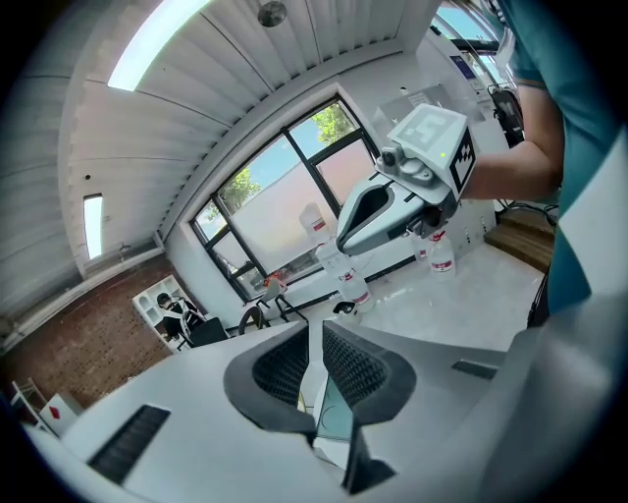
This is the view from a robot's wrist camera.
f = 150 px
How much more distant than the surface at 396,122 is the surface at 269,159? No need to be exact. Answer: ~1.2 m
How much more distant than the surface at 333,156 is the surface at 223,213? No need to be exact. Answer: ~0.6 m
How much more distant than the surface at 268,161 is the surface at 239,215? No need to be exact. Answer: ~0.4 m
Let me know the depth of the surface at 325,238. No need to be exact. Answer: ~2.1 m
